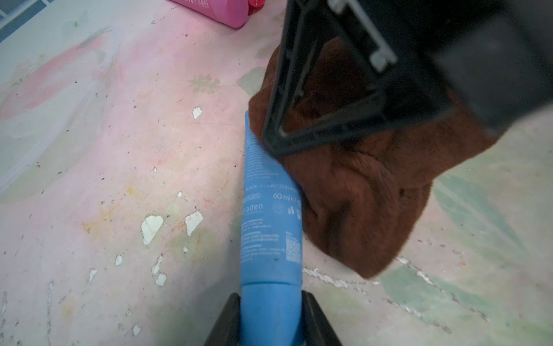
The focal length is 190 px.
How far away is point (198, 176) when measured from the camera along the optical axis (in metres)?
0.15

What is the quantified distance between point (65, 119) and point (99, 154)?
0.08 metres

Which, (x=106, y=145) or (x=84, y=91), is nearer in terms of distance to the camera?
(x=106, y=145)

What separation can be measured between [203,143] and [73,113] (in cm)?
17.0

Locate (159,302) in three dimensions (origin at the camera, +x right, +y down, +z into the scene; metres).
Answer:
(-0.072, 0.071, 0.125)

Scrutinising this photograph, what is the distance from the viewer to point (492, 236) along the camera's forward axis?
0.10 m

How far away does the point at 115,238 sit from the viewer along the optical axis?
0.15 metres

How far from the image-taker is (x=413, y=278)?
0.10m

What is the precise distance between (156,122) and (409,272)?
0.711 feet

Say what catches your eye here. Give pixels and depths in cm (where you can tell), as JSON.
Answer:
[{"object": "toothpaste tube", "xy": [270, 216], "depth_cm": 8.9}, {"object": "brown cloth", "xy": [359, 194]}]

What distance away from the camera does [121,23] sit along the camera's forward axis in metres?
0.25

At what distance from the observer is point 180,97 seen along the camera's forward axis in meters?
0.18

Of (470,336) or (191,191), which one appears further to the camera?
(191,191)

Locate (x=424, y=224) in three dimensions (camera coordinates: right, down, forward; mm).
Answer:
(88, 21, 110)

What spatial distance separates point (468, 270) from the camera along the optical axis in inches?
3.92

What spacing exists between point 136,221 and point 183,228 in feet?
0.13

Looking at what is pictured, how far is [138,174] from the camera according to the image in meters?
0.16

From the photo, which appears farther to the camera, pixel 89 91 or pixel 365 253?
pixel 89 91
